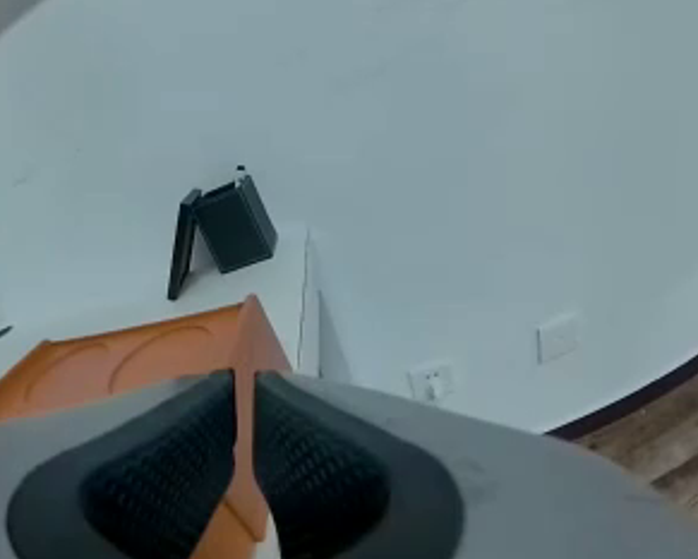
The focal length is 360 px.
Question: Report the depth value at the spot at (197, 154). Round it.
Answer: 62 centimeters

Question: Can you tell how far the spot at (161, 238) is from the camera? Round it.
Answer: 70 centimeters

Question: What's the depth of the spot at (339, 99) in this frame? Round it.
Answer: 61 centimeters

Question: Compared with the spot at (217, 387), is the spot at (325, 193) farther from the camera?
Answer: yes

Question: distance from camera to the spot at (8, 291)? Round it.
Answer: 74 centimeters

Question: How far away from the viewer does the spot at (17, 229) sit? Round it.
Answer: 66 centimeters

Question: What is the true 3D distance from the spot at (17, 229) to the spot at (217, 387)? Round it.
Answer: 96 centimeters

